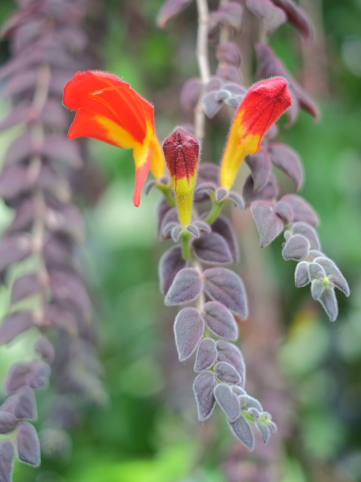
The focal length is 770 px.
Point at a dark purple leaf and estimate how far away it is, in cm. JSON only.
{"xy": [187, 331], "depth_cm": 20.5}
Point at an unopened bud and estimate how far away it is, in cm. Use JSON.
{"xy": [182, 169], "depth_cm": 21.4}
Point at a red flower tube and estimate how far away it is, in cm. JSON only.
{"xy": [115, 120], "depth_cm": 22.7}
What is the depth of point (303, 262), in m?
0.203
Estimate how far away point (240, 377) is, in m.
0.198
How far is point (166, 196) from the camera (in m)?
0.235
